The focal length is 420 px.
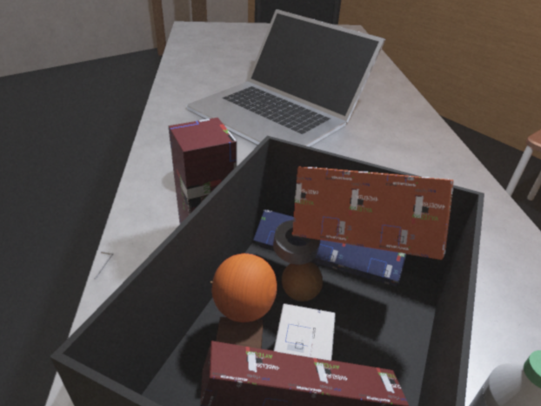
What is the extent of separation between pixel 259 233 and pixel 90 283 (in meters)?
0.254

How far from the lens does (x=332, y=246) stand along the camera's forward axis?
55.5 cm

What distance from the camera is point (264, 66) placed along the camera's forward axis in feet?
3.766

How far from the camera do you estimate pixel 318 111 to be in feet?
3.428

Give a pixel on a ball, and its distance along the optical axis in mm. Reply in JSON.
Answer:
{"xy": [302, 280], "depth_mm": 557}

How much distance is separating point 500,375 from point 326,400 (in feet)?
0.529

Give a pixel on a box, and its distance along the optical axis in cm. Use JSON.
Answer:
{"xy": [374, 210], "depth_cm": 46.9}

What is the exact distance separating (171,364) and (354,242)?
0.262 metres

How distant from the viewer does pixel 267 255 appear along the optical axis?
65.9 centimetres

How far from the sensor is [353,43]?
3.319 ft

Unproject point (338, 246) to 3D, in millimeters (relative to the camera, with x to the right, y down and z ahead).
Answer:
(90, 56, 554)

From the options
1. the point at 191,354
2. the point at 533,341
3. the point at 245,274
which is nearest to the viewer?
the point at 245,274

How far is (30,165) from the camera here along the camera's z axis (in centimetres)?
217.8

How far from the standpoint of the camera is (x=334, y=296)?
23.66 inches

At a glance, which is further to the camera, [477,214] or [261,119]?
[261,119]

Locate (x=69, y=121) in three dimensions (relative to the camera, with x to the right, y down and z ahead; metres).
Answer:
(-1.222, -0.494, 2.559)

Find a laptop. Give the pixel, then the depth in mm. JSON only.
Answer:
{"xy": [297, 82], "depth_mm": 1091}

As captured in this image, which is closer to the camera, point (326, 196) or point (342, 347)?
point (326, 196)

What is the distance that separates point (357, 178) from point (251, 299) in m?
0.178

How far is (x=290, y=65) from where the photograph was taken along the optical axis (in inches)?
43.43
